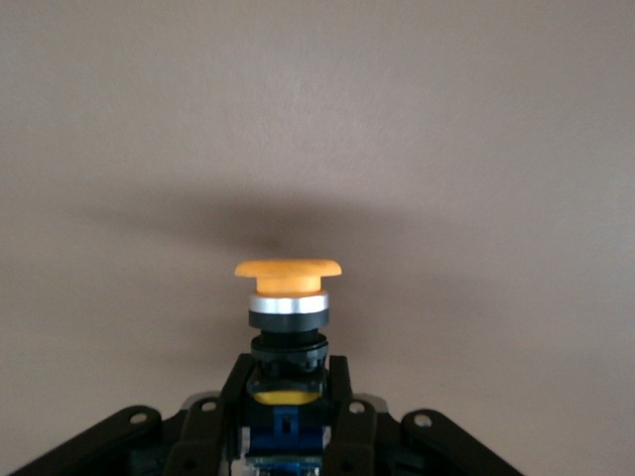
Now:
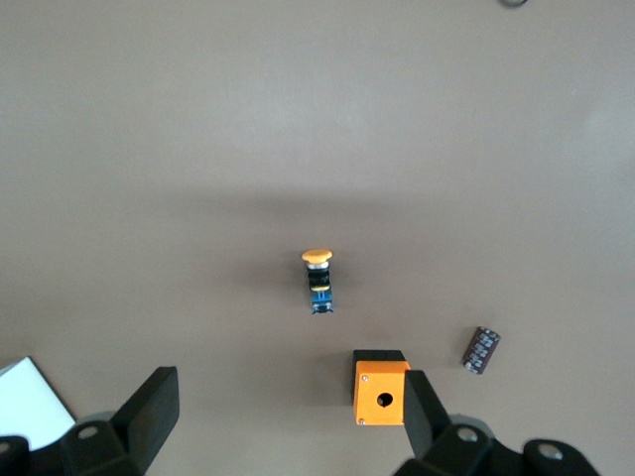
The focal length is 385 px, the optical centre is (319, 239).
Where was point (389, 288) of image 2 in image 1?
[516, 414]
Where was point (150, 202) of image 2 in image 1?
[63, 173]
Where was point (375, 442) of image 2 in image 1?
out of view
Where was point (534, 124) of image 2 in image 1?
out of view
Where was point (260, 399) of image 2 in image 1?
out of view
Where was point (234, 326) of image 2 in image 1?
hidden
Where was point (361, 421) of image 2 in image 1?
out of view
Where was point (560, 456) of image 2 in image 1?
on the gripper
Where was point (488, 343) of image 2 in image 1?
out of view
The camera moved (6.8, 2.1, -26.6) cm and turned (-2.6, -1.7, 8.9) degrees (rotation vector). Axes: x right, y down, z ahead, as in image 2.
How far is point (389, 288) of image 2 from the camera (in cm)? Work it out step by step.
In image 1: (516, 414)
Lens distortion: small
Without the rotation = (516, 414) rotated by (2.6, 1.7, -8.9) degrees = (550, 363)
Disparity in x = 550 - 389 = 161 px
Pixels from centre = 550 - 319 = 231 px
Depth = (focal length × move right - pixels from centre × move ahead) / disparity = (385 × 6.8 - 231 × (-26.6)) / 161 = (2618 - (-6144.6)) / 161 = 8762.6 / 161 = 54.4 cm
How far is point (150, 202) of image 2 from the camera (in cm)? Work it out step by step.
In image 1: (63, 173)
Lens distortion: small
Without the rotation = (63, 173) rotated by (2.6, 1.7, -8.9) degrees = (69, 196)
Disparity in x = 69 - 150 = -81 px
Pixels from centre = 69 - 319 = -250 px
Depth = (focal length × move right - pixels from centre × move ahead) / disparity = (385 × 6.8 - (-250) × (-26.6)) / (-81) = (2618 - 6650) / (-81) = -4032 / (-81) = 49.8 cm
